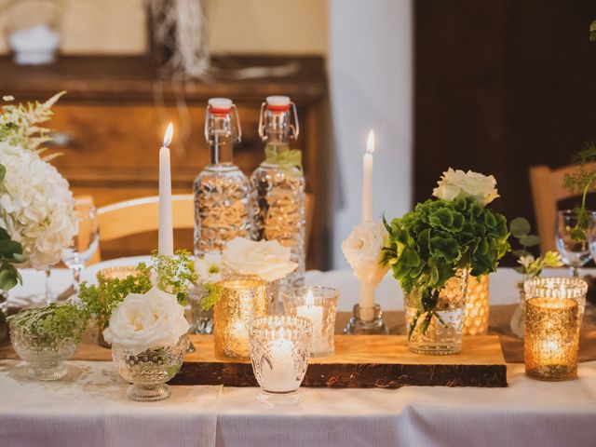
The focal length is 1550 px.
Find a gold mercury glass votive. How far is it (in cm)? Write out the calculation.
Location: (551, 338)
Opposite edges: (550, 379), (552, 298)
Size in pixels = √((552 - 550)² + (379 - 298)²) = 81 px
Real size ≈ 10.6 cm
Depth = focal length · real size / size in pixels = 1550 · 10.6 / 81 = 202.8 cm
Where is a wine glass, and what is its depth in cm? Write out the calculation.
Location: (82, 240)
Opposite edges: (74, 294), (88, 199)
Size in pixels = √((88 - 74)² + (294 - 199)²) = 96 px
Real size ≈ 14.9 cm
Depth = focal length · real size / size in pixels = 1550 · 14.9 / 96 = 240.6 cm
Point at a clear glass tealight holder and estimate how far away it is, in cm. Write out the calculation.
Location: (280, 357)
Opposite edges: (277, 404), (281, 315)
Size in pixels = √((281 - 277)² + (404 - 315)²) = 89 px
Real size ≈ 11.3 cm
Depth = focal length · real size / size in pixels = 1550 · 11.3 / 89 = 196.8 cm
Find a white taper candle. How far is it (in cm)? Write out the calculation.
Location: (166, 198)
Opposite edges: (166, 255), (169, 123)
Size in pixels = √((169 - 166)² + (255 - 123)²) = 132 px
Real size ≈ 17.8 cm
Depth = focal length · real size / size in pixels = 1550 · 17.8 / 132 = 209.0 cm
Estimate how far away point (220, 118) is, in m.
2.291
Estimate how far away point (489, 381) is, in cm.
203.0
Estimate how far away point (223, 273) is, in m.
2.149
